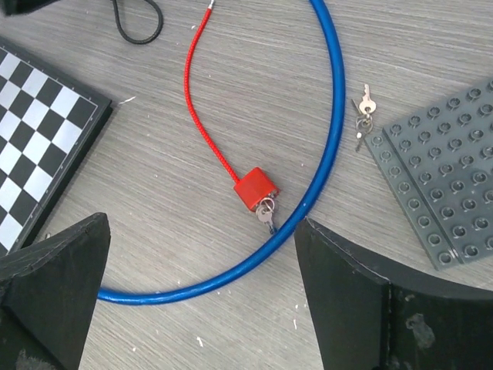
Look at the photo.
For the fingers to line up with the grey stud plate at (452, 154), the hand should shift 204 millimeters to the right.
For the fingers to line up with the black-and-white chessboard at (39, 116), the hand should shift 226 millimeters to the left.
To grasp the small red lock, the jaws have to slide right.
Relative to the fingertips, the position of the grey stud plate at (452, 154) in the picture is higher.
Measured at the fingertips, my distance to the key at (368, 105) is 248 millimeters.
